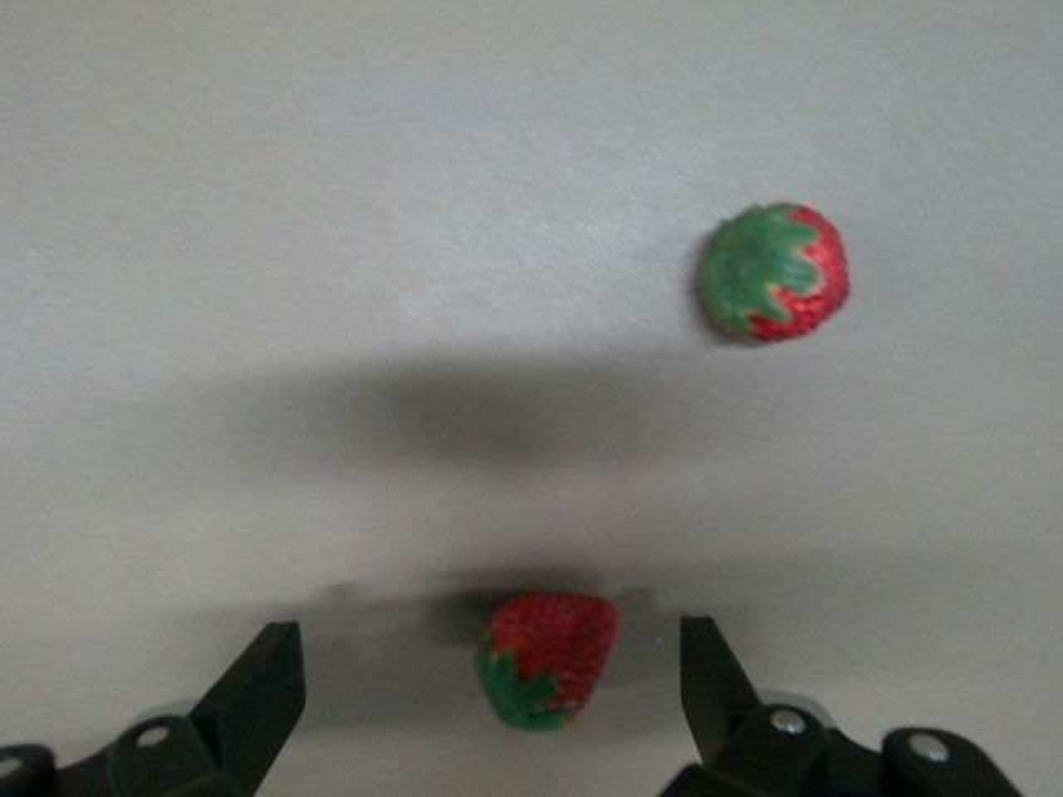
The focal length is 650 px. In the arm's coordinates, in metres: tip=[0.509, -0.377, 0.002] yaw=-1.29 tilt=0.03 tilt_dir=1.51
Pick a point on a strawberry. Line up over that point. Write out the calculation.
Strawberry: pixel (548, 653)
Where the gripper would land: (493, 634)
Gap right in the picture ≈ 0.014 m
Gap up in the picture ≈ 0.001 m
Picture right, in the arm's axes = (cos(yaw), sin(yaw)) = (cos(-1.29), sin(-1.29)) = (0.277, -0.961)
Picture up, in the arm's axes = (-sin(yaw), cos(yaw)) = (0.961, 0.277)
Move = gap right × picture right + gap up × picture up = 0.014 × (0.277, -0.961) + 0.001 × (0.961, 0.277) = (0.005, -0.013) m
Goal = tip + move = (0.509, -0.377) + (0.005, -0.013) = (0.514, -0.390) m
Length of the move = √(0.005² + (-0.013)²) = 0.014 m
Already lined up (within 0.02 m)? 0.014 < 0.02, so yes
